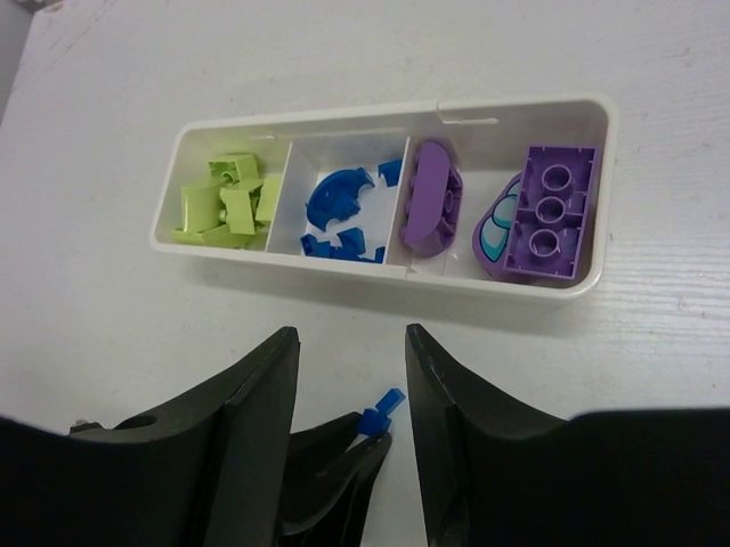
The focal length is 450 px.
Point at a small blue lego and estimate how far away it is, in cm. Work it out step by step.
Position in the image: (373, 424)
Opposite edges: (367, 434), (394, 388)
Size in pixels = √((394 − 367)² + (434 − 388)²) = 53 px
Real size ≈ 3.2 cm
Depth = focal length × real size ÷ size in pixels = 450 × 3.2 ÷ 53 = 27.2 cm
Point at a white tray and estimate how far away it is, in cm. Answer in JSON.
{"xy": [487, 136], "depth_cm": 25.0}
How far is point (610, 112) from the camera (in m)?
0.200
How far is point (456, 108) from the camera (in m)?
0.235
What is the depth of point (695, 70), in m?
0.244
